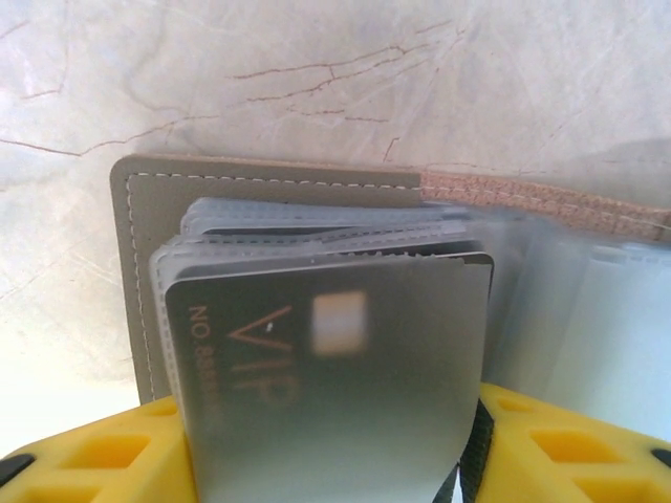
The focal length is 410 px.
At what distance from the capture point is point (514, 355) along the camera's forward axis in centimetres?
9.0

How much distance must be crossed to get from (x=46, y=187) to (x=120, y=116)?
0.023 metres

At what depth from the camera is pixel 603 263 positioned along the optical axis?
0.079 m

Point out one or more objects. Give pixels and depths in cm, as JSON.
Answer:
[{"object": "grey card holder", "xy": [136, 272], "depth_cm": 8.7}, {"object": "silver VIP card", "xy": [336, 409], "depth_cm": 6.7}]

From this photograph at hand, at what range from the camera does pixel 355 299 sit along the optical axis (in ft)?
0.210

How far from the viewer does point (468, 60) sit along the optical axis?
73 millimetres

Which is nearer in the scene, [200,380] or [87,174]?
[200,380]

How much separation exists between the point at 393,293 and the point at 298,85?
42 millimetres

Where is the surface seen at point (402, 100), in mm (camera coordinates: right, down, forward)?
(13, -28, 76)

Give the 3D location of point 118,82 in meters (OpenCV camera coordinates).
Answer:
(-0.040, -0.032, 0.077)

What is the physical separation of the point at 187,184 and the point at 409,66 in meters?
0.047

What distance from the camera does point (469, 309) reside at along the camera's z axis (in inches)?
2.63

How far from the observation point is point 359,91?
0.076 meters

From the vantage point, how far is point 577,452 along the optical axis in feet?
0.225

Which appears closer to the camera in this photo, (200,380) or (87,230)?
(200,380)

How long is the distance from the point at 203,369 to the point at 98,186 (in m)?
0.048

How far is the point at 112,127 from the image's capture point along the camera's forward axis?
0.263ft
